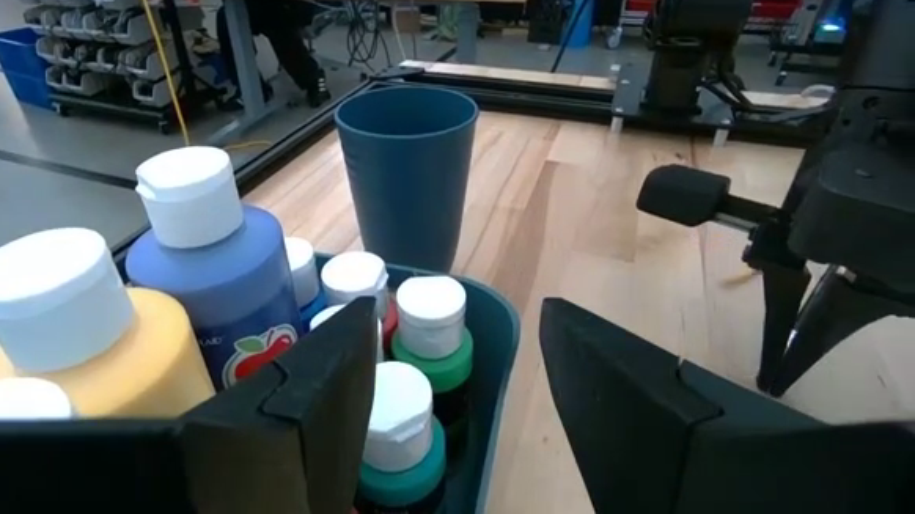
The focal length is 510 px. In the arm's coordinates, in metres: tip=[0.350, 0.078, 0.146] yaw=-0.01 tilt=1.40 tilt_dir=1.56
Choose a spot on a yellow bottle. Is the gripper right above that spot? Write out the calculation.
Yellow bottle: at (95, 335)
Going straight down, the gripper lands: below the picture
Offset right in the picture ≈ -0.082 m
Offset up in the picture ≈ 0.002 m
Picture right, in the arm's axes = (cos(yaw), sin(yaw)) = (cos(-0.01), sin(-0.01)) = (1.000, -0.010)
Picture up, in the arm's axes = (-sin(yaw), cos(yaw)) = (0.010, 1.000)
Move = offset right × picture right + offset up × picture up = -0.082 × (1.000, -0.010) + 0.002 × (0.010, 1.000) = (-0.082, 0.003) m
New position = tip + move = (0.350, 0.078) + (-0.082, 0.003) = (0.268, 0.081) m
Distance to move = √((-0.082)² + 0.003²) = 0.082 m
Lined up (within 0.02 m)? 0.082 ≥ 0.02, so no
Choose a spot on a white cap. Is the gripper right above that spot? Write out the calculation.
White cap: at (51, 302)
Going straight down, the gripper lands: below the picture
Offset right in the picture ≈ -0.085 m
Offset up in the picture ≈ -0.002 m
Picture right, in the arm's axes = (cos(yaw), sin(yaw)) = (cos(-0.01), sin(-0.01)) = (1.000, -0.010)
Picture up, in the arm's axes = (-sin(yaw), cos(yaw)) = (0.010, 1.000)
Move = offset right × picture right + offset up × picture up = -0.085 × (1.000, -0.010) + (-0.002) × (0.010, 1.000) = (-0.085, -0.001) m
New position = tip + move = (0.350, 0.078) + (-0.085, -0.001) = (0.265, 0.077) m
Distance to move = √((-0.085)² + (-0.001)²) = 0.085 m
Lined up (within 0.02 m)? 0.085 ≥ 0.02, so no
